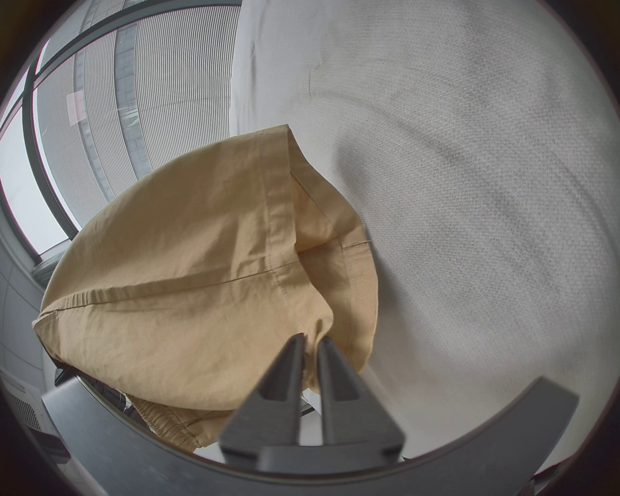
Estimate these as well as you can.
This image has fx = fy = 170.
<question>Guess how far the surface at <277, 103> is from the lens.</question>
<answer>8 inches, roughly.</answer>
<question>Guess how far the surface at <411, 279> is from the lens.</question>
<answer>4 inches, roughly.</answer>
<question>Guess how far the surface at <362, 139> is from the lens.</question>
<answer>4 inches, roughly.</answer>
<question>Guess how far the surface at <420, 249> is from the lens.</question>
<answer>4 inches, roughly.</answer>
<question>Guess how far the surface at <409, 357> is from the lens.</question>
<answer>5 inches, roughly.</answer>
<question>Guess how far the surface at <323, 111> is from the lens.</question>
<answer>5 inches, roughly.</answer>
